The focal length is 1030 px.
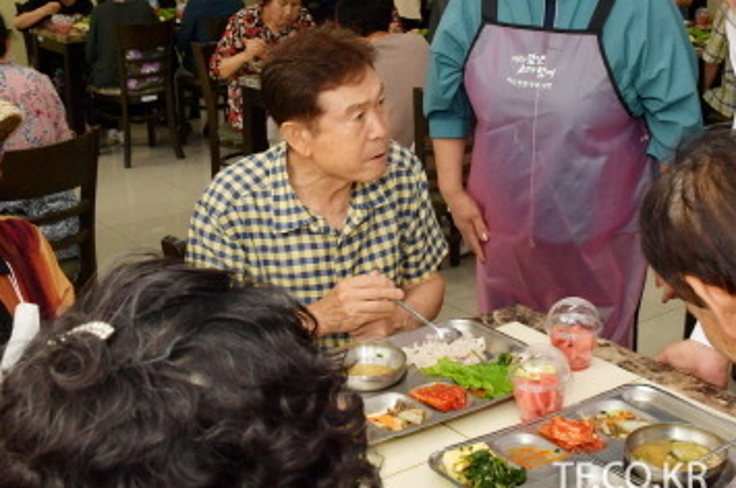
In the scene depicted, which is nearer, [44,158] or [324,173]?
[324,173]

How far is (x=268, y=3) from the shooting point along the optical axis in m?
5.60

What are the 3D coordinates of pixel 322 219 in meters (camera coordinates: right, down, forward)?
(-0.10, -0.05, 2.24)

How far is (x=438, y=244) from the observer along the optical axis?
7.94 feet

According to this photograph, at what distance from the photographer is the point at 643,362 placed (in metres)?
1.94

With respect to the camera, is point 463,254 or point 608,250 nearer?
point 608,250

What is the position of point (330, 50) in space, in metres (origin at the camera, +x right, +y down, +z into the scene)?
(-0.08, -0.41, 2.20)

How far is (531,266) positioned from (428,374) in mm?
732

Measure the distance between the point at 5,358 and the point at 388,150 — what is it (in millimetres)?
1357

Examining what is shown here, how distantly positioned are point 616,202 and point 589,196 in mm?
75

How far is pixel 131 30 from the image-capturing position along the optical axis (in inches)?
247

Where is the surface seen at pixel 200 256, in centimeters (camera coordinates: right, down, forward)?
(-35, 2, 224)

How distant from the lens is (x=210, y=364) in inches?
34.2

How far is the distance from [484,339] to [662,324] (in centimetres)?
232

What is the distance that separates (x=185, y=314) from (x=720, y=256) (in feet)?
1.91

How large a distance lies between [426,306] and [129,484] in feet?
5.18

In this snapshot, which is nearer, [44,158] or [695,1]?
[44,158]

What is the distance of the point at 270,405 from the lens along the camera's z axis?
867mm

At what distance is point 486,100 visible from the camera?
2480 millimetres

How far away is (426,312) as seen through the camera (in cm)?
238

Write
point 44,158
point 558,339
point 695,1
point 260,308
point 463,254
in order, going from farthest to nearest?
point 695,1 → point 463,254 → point 44,158 → point 558,339 → point 260,308

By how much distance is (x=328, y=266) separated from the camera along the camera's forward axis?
226 cm

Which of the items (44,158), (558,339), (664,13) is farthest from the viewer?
(44,158)
